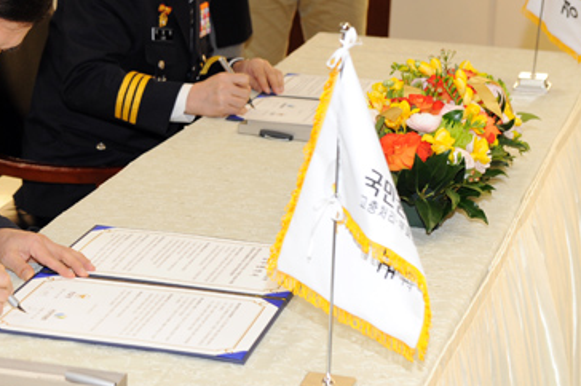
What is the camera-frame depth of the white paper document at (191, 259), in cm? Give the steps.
Edges: (71, 246), (266, 270)
True size across the line of sight ≈ 28.7 cm
Apparent size = √((266 − 71)² + (270 − 246)²) = 196 px
Focal length ≈ 1220 px
Distance from the camera = focal length × true size / apparent size = 1220 × 28.7 / 196 = 178.6 cm
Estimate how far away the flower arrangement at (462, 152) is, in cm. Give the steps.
Edges: (444, 50), (444, 222)
True size across the line of sight ≈ 27.0 cm
Apparent size = 222 − 50 = 172 px
Distance from the camera = focal length × true size / apparent size = 1220 × 27.0 / 172 = 191.5 cm
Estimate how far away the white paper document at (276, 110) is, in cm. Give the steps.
Edges: (248, 109), (315, 113)
True size across the line of sight ≈ 14.6 cm
Apparent size = √((315 − 248)² + (113 − 109)²) = 67 px
Distance from the camera = focal length × true size / apparent size = 1220 × 14.6 / 67 = 265.9 cm
